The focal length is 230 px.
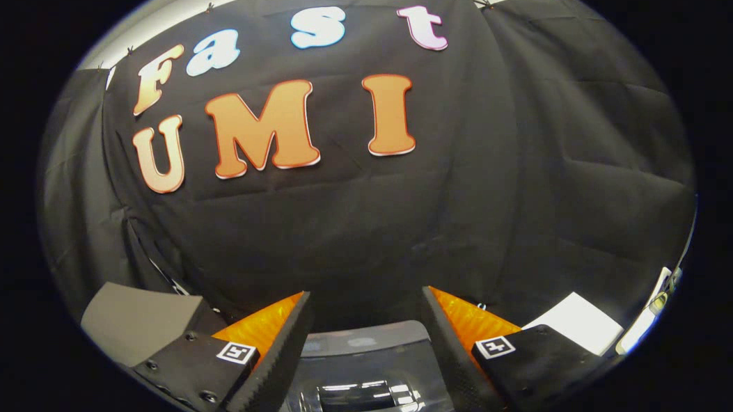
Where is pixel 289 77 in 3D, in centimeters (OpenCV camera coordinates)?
(-25.0, -48.0, 60.3)

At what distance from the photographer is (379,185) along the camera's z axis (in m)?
0.757

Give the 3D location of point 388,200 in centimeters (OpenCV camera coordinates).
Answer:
(7.6, -2.0, 77.7)

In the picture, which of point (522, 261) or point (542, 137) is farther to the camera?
point (522, 261)

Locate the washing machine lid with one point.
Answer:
[363,376]

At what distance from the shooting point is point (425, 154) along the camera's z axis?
0.746 meters

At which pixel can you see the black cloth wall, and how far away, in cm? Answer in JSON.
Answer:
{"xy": [402, 224], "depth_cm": 81.3}

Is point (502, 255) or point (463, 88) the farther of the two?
point (502, 255)

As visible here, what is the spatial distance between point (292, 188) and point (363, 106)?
38.3 cm

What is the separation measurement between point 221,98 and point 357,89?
473mm

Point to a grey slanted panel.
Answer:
[137,321]

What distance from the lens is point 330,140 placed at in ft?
2.254

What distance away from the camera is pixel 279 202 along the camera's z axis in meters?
0.731

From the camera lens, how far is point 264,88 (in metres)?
0.599

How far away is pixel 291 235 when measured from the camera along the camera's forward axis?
78.1 cm

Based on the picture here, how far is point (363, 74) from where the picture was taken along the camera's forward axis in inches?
25.03

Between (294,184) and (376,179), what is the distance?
0.272 meters

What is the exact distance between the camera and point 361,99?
662mm

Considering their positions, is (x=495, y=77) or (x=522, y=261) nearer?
(x=495, y=77)

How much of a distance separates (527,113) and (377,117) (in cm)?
64.5
